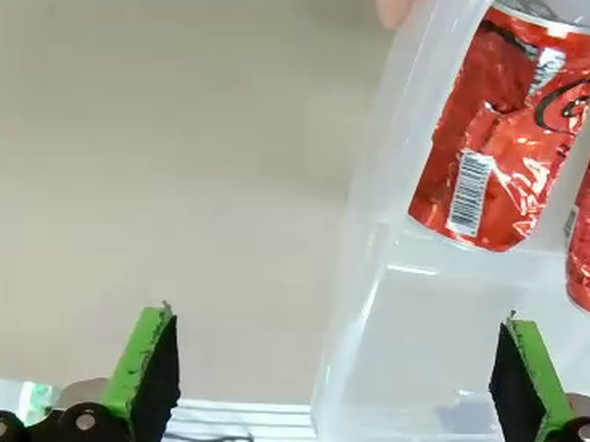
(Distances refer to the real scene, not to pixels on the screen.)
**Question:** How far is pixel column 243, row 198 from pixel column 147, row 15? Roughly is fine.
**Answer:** approx. 14 cm

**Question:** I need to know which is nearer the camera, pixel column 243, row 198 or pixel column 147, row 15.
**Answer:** pixel column 147, row 15

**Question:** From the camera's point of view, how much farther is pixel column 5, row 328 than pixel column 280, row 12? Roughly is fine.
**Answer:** approx. 13 cm

